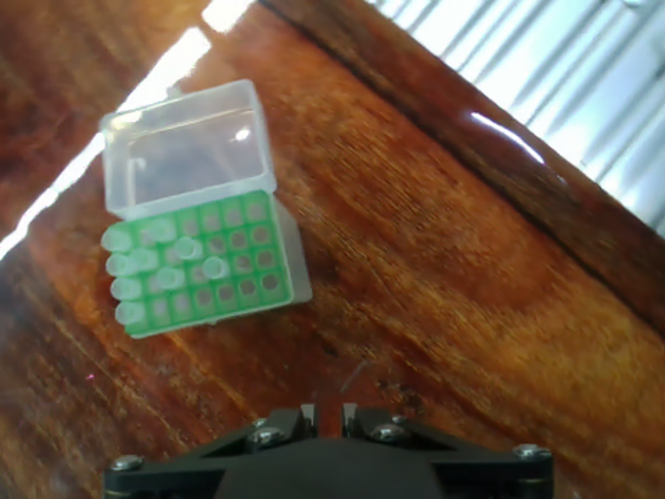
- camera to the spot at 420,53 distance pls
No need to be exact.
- roughly 59cm
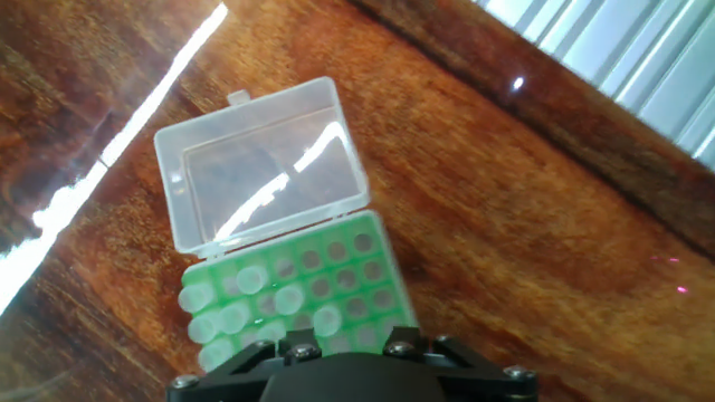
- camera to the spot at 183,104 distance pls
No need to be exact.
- roughly 44cm
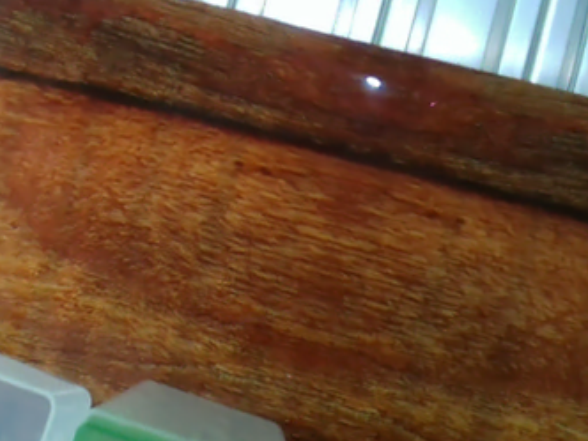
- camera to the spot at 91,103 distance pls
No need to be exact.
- roughly 42cm
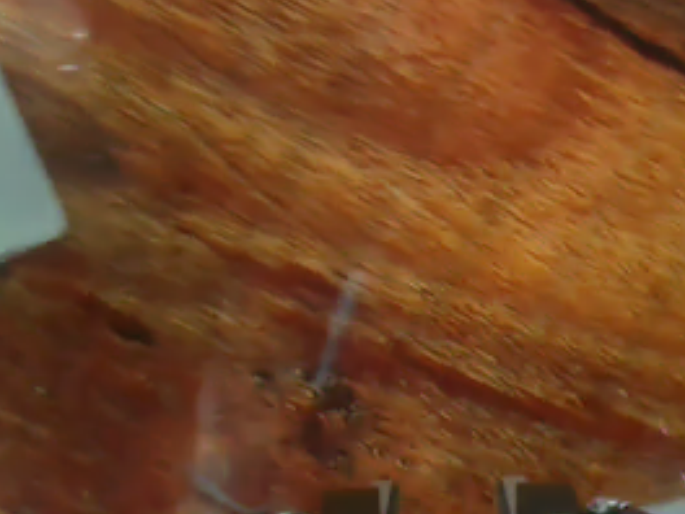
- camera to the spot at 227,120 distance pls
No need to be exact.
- roughly 48cm
